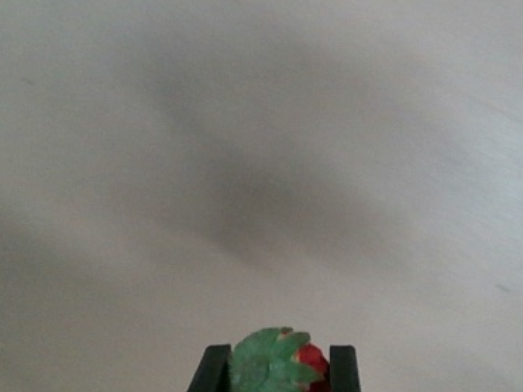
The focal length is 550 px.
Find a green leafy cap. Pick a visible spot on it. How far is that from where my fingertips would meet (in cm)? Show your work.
Where the fingertips would meet: pixel (280, 374), depth ≈ 16.4 cm
Green leafy cap: pixel (271, 381), depth ≈ 13.5 cm
Forward = object depth - fingertip depth = 13.5 - 16.4 = -2.9 cm
Right of the fingertips ≈ 0.0 cm
Down from the fingertips ≈ -0.9 cm
Straight-line distance = √(forward² + right² + down²) = √((-2.9)² + 0.0² + (-0.9)²) = 3.0 cm
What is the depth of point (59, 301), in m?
0.28
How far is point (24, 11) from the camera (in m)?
0.26
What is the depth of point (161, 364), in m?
0.27
